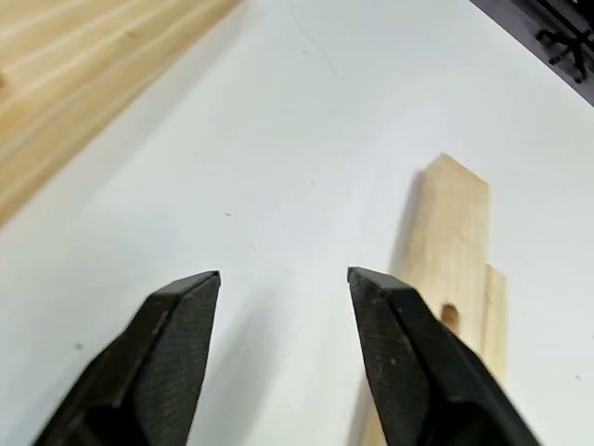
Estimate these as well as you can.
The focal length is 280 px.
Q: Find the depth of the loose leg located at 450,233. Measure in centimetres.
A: 16.0 centimetres
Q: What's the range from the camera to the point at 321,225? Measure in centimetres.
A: 15.4 centimetres
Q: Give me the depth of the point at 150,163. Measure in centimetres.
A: 13.6 centimetres
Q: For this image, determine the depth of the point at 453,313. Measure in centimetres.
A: 14.3 centimetres
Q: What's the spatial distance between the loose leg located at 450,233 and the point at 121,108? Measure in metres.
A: 0.187 metres
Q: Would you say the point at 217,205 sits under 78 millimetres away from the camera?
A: Nope
